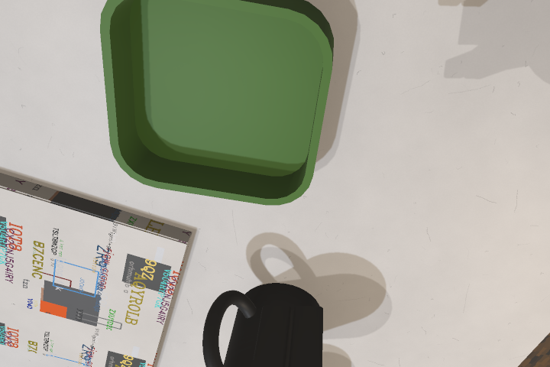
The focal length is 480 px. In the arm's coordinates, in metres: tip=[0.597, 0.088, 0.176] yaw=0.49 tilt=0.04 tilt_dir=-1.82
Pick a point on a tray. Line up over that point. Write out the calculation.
Tray: at (217, 94)
Going straight down, the gripper lands at: (314, 141)
Error right in the picture ≈ -0.058 m
Error up in the picture ≈ 0.016 m
Picture right, in the arm's axes = (cos(yaw), sin(yaw)) = (cos(0.49), sin(0.49)) = (0.882, 0.471)
Picture up, in the arm's axes = (-sin(yaw), cos(yaw)) = (-0.471, 0.882)
Move = error right * picture right + error up * picture up = -0.058 * (0.882, 0.471) + 0.016 * (-0.471, 0.882) = (-0.059, -0.013) m
Goal = tip + move = (0.597, 0.088) + (-0.059, -0.013) = (0.538, 0.075) m
Length of the move = sqrt((-0.059)^2 + (-0.013)^2) = 0.060 m
Lined up to begin with (within 0.02 m)? 0.060 >= 0.02, so no
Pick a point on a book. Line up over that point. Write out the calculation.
Book: at (84, 277)
Going straight down, the gripper lands at: (314, 141)
Error right in the picture ≈ -0.171 m
Error up in the picture ≈ -0.125 m
Picture right, in the arm's axes = (cos(yaw), sin(yaw)) = (cos(0.49), sin(0.49)) = (0.882, 0.471)
Picture up, in the arm's axes = (-sin(yaw), cos(yaw)) = (-0.471, 0.882)
Move = error right * picture right + error up * picture up = -0.171 * (0.882, 0.471) + (-0.125) * (-0.471, 0.882) = (-0.092, -0.191) m
Goal = tip + move = (0.597, 0.088) + (-0.092, -0.191) = (0.505, -0.103) m
Length of the move = sqrt((-0.092)^2 + (-0.191)^2) = 0.212 m
Lined up to begin with (within 0.02 m)? 0.212 >= 0.02, so no
